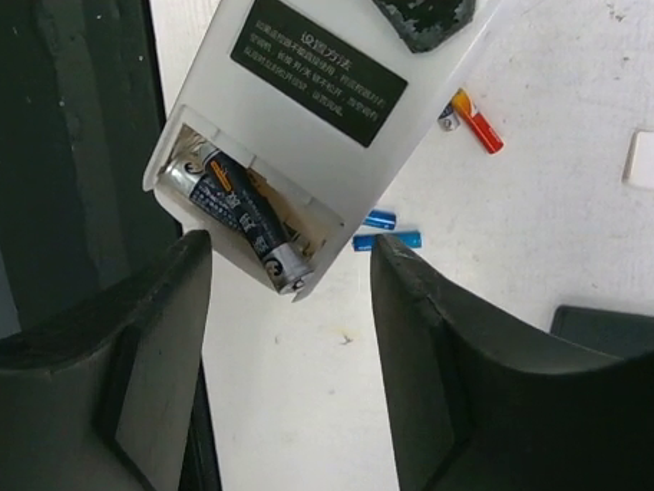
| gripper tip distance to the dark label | 5.4 cm |
